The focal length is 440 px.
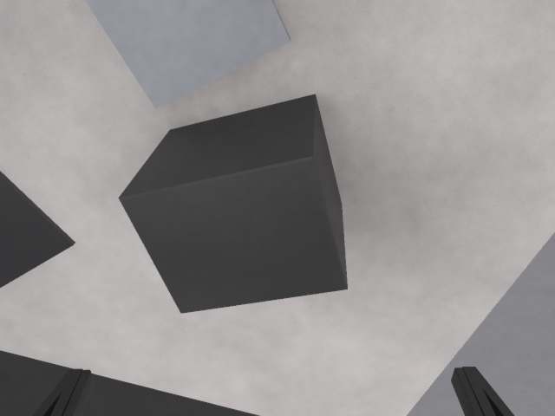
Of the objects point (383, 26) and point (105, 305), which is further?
point (105, 305)

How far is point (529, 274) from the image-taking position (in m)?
1.250

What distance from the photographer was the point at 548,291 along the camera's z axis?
1278mm

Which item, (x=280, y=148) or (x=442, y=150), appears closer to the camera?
(x=280, y=148)

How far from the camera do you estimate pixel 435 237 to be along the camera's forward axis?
248mm

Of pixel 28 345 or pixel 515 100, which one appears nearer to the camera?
pixel 515 100

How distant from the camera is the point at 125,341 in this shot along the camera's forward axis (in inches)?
12.58

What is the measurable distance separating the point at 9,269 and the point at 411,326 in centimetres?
26.4

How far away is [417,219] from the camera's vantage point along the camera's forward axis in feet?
0.795

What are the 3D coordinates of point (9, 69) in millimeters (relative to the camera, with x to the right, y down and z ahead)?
(-132, -68, 216)

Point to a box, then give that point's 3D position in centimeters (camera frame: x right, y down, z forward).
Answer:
(242, 208), at (-1.3, 0.0, 16.5)

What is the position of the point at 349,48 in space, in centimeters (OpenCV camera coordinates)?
(3.2, -7.2, 19.7)

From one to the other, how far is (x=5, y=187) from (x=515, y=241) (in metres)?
0.290

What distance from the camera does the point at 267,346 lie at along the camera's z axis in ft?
1.015

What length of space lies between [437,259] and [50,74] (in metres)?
0.229

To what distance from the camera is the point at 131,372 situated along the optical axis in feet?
1.112

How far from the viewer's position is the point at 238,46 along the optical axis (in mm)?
196

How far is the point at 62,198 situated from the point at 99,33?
0.333ft
